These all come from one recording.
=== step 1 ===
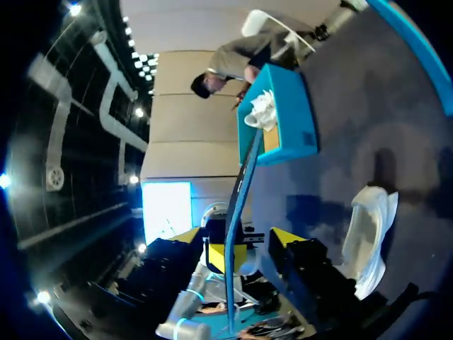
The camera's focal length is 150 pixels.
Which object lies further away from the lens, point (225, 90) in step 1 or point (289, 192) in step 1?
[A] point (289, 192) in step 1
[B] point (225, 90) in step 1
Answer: B
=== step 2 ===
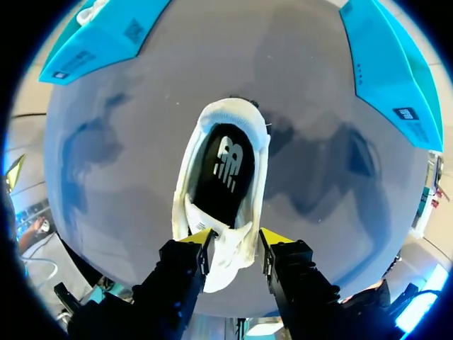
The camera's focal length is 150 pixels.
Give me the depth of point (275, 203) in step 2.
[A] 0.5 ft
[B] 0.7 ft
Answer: B
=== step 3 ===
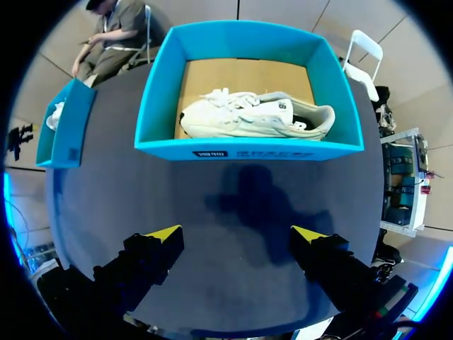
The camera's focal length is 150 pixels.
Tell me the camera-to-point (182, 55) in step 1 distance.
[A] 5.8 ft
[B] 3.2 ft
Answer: A
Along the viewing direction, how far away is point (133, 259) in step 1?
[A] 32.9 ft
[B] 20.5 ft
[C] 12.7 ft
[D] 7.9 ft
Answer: C
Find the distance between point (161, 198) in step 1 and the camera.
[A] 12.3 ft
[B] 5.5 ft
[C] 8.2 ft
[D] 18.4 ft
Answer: B
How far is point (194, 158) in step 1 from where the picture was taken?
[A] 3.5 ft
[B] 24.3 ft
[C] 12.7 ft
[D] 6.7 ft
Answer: D
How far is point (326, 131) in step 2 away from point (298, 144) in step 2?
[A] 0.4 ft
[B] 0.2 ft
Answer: B
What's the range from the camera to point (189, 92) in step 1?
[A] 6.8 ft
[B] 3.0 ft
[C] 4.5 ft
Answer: A
